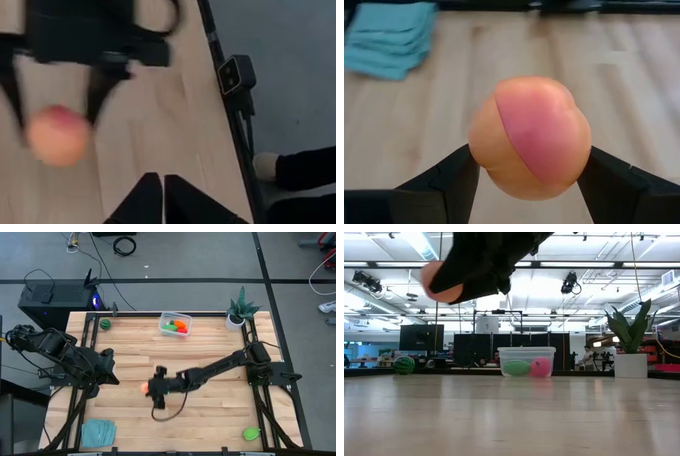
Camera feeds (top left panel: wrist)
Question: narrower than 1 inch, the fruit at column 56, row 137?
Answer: No.

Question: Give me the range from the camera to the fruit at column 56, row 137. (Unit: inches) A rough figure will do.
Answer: 11 inches.

